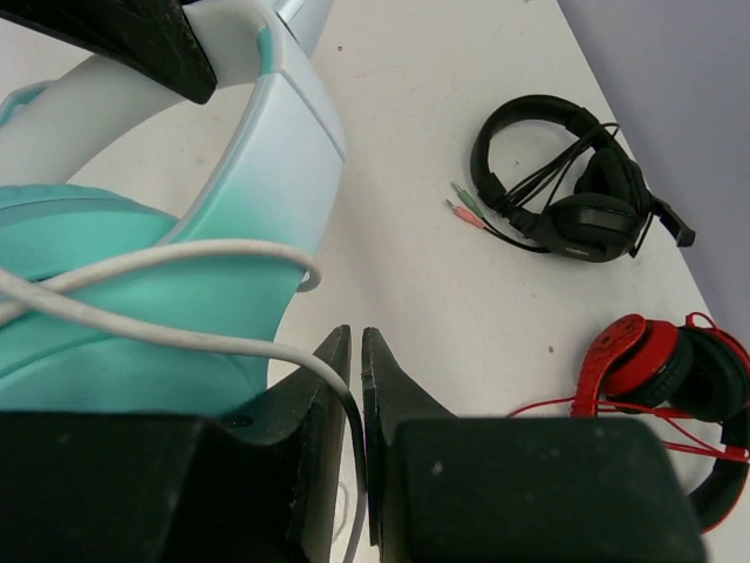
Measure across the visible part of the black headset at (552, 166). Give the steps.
Real span ≈ 19.5 cm
Edges: (507, 103), (617, 256)
Apparent span = √((617 - 507)² + (256 - 103)²) = 188 px
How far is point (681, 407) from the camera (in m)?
0.427
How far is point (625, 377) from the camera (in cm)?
38.8
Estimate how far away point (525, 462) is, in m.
0.032
